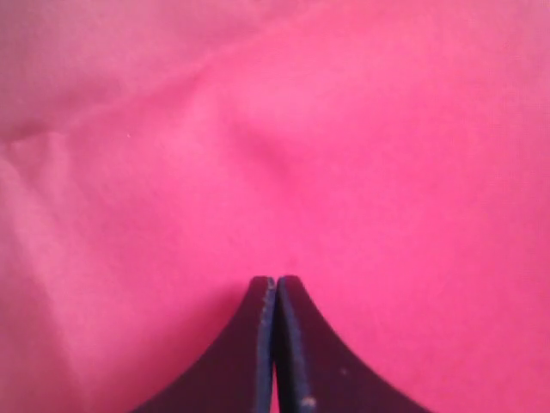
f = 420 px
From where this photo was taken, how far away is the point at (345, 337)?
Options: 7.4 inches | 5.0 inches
5.0 inches

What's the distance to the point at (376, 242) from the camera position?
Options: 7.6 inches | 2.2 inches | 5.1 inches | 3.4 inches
5.1 inches

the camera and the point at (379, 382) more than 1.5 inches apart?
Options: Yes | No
Yes

